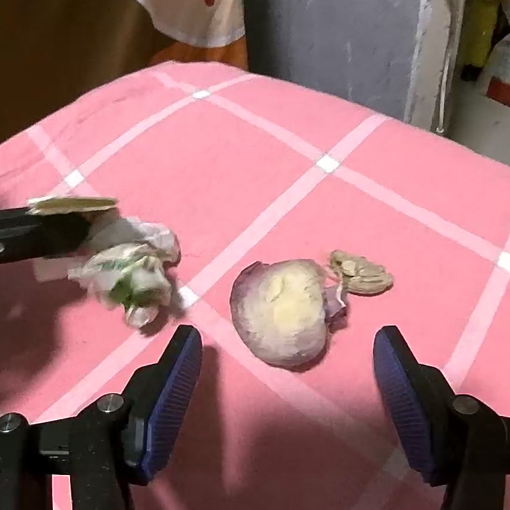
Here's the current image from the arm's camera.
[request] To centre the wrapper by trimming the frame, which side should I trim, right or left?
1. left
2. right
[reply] 2.
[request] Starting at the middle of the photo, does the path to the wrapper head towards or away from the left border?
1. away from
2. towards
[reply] 2.
